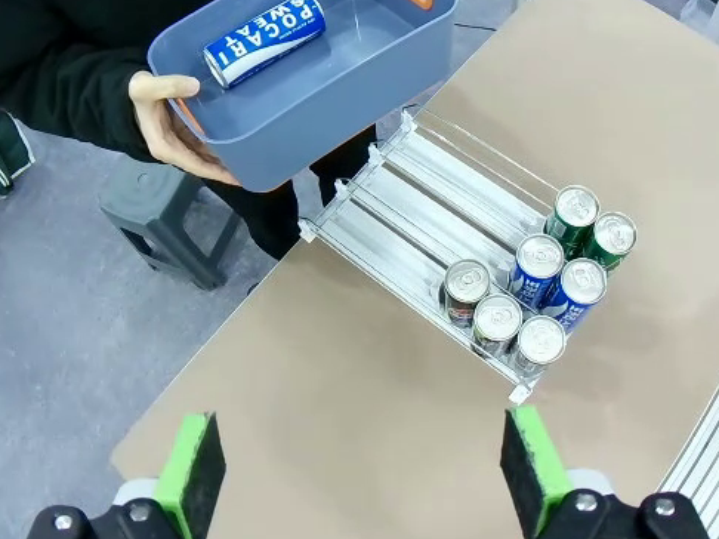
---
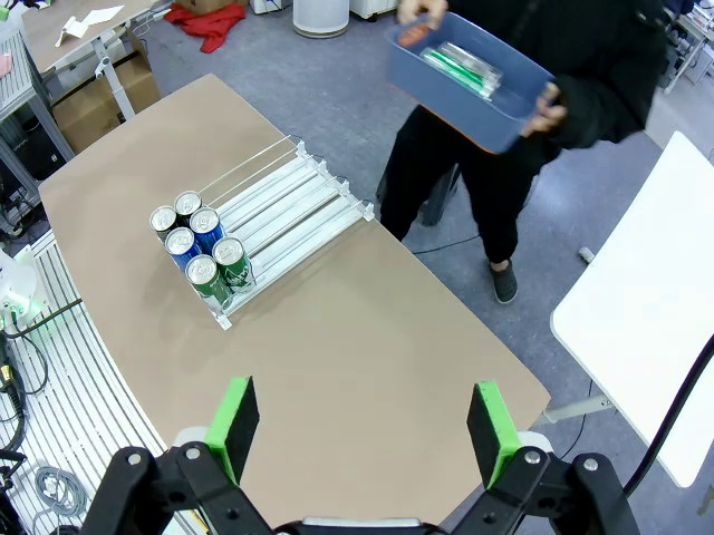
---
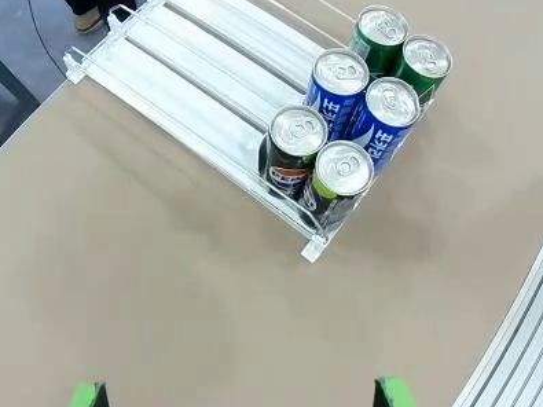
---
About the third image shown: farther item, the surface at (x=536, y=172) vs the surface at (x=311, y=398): surface at (x=536, y=172)
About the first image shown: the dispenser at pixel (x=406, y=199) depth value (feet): 2.4
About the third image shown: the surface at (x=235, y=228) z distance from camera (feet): 1.7
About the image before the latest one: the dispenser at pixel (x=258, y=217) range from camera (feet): 2.6
